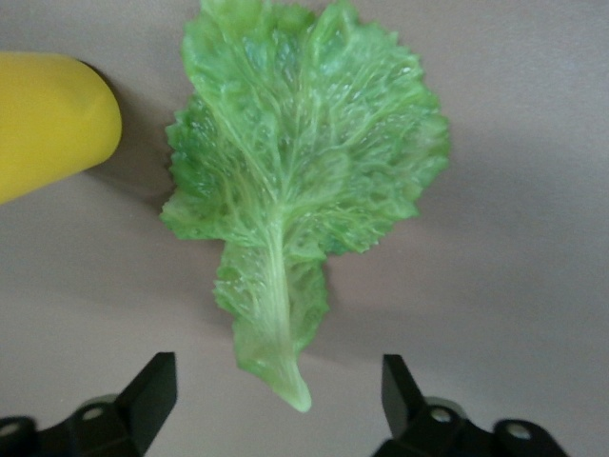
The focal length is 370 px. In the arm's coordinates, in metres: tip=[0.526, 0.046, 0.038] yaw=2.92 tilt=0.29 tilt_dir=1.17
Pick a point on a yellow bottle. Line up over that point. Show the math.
Yellow bottle: pixel (60, 114)
Going straight down, the gripper lands at: (283, 358)
Error right in the picture ≈ -0.072 m
Error up in the picture ≈ 0.108 m
Picture right, in the arm's axes = (cos(yaw), sin(yaw)) = (cos(2.92), sin(2.92)) = (-0.976, 0.220)
Picture up, in the arm's axes = (-sin(yaw), cos(yaw)) = (-0.220, -0.976)
Move = error right × picture right + error up × picture up = -0.072 × (-0.976, 0.220) + 0.108 × (-0.220, -0.976) = (0.047, -0.121) m
Goal = tip + move = (0.526, 0.046) + (0.047, -0.121) = (0.573, -0.075) m
Distance to move = √(0.047² + (-0.121)²) = 0.130 m
Already lined up (within 0.02 m)? 0.130 ≥ 0.02, so no
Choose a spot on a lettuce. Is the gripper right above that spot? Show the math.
Lettuce: pixel (309, 137)
Going straight down, the gripper lands at: (283, 358)
Error right in the picture ≈ 0.012 m
Error up in the picture ≈ 0.095 m
Picture right, in the arm's axes = (cos(yaw), sin(yaw)) = (cos(2.92), sin(2.92)) = (-0.976, 0.220)
Picture up, in the arm's axes = (-sin(yaw), cos(yaw)) = (-0.220, -0.976)
Move = error right × picture right + error up × picture up = 0.012 × (-0.976, 0.220) + 0.095 × (-0.220, -0.976) = (-0.033, -0.090) m
Goal = tip + move = (0.526, 0.046) + (-0.033, -0.090) = (0.493, -0.044) m
Distance to move = √((-0.033)² + (-0.090)²) = 0.096 m
Lined up (within 0.02 m)? 0.096 ≥ 0.02, so no
